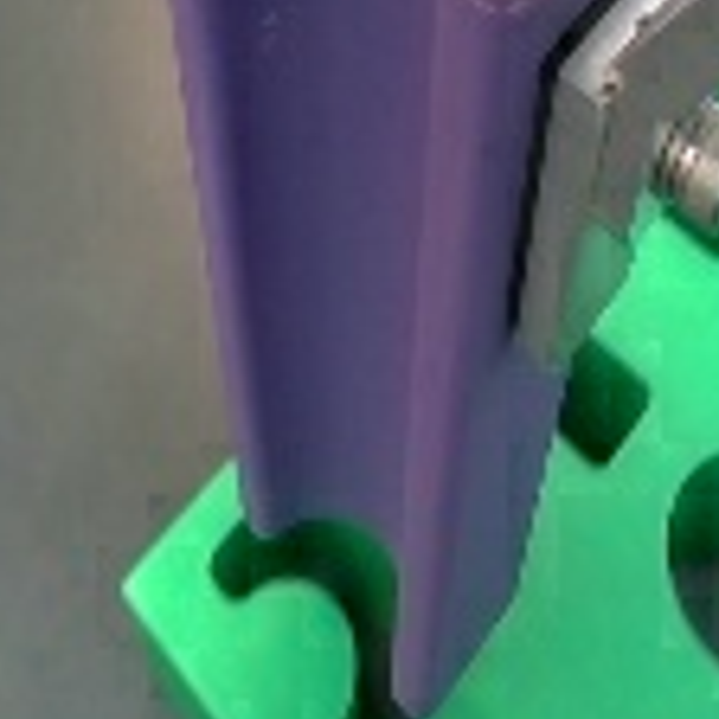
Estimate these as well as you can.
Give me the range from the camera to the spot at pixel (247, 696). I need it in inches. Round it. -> 10
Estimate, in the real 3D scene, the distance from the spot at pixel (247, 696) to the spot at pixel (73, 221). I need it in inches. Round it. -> 7
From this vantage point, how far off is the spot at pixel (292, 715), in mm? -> 242
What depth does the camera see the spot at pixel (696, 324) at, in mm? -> 290
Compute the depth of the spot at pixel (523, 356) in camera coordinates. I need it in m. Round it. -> 0.15
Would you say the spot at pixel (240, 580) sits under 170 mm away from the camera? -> No.
